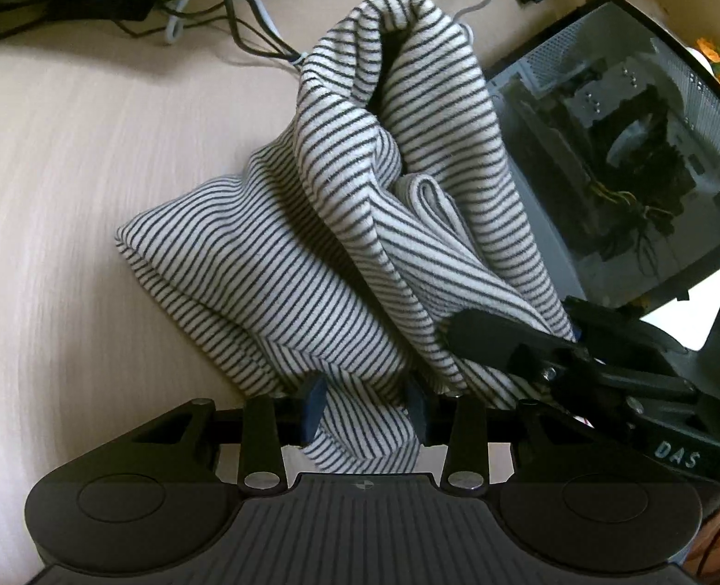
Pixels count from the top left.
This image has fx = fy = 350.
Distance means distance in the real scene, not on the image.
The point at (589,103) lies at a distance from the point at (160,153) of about 16.6 in.
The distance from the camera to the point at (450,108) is 3.7 in.
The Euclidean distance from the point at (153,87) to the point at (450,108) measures 8.6 in.
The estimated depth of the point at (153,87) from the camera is 7.2 in.
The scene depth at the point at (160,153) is 6.6 in.
